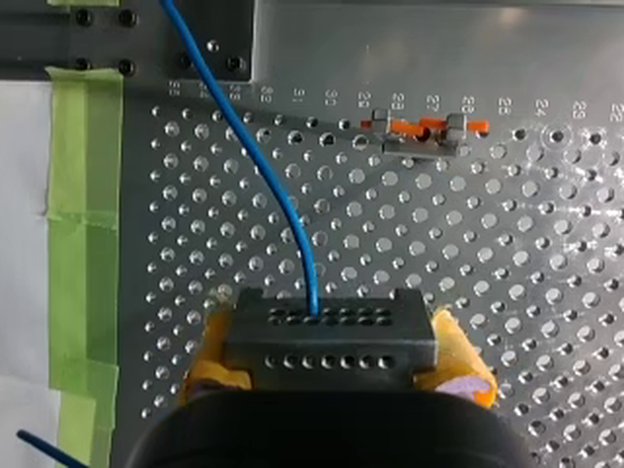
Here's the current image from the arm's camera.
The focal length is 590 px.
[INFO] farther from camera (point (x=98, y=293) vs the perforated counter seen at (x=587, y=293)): point (x=98, y=293)
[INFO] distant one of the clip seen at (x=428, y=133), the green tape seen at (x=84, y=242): green tape
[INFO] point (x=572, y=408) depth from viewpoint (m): 0.344
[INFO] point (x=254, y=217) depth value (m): 0.370
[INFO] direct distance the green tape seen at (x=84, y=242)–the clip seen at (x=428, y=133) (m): 0.276
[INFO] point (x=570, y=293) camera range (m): 0.338
